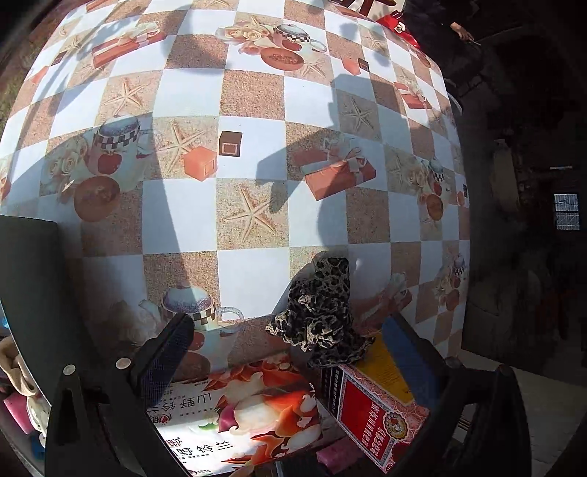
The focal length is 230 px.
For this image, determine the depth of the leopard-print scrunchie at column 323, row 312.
181 millimeters.

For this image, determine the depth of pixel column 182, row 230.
174 millimeters.

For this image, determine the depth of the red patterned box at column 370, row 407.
132 millimeters.

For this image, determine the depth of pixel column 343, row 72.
222 millimeters.

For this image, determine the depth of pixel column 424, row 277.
289 millimeters.

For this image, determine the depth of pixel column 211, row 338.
186 millimeters.

